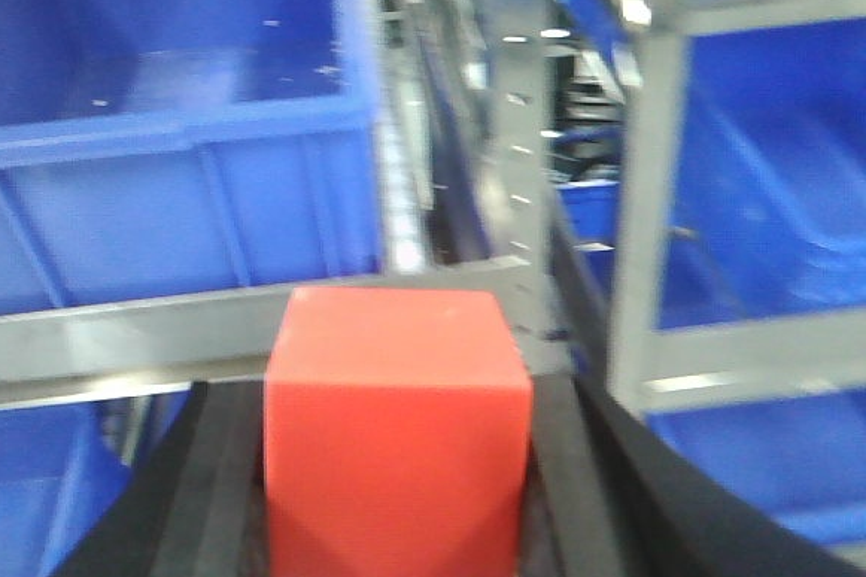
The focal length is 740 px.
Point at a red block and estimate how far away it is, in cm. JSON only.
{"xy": [400, 388], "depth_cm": 9.2}
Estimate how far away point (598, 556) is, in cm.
8.5
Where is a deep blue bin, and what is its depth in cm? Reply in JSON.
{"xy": [145, 90], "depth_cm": 83.4}
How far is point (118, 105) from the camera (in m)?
0.811
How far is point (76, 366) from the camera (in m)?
0.593
